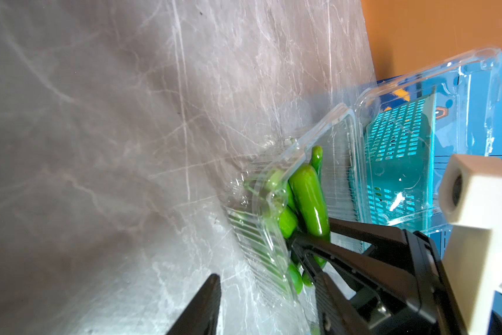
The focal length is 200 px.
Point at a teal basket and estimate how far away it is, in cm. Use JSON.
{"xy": [399, 134], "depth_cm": 29.7}
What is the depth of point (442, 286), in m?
0.129
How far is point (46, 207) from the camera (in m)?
0.076
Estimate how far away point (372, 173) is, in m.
0.305
